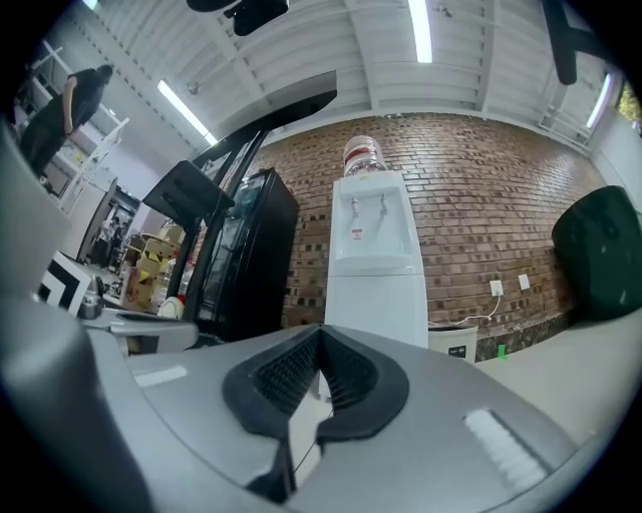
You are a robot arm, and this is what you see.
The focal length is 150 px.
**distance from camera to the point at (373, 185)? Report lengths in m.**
0.555

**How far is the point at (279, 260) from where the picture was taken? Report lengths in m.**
0.876

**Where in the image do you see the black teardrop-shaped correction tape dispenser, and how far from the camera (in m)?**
Not visible.

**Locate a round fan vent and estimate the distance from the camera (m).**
No round fan vent in view.

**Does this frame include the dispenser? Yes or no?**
Yes.

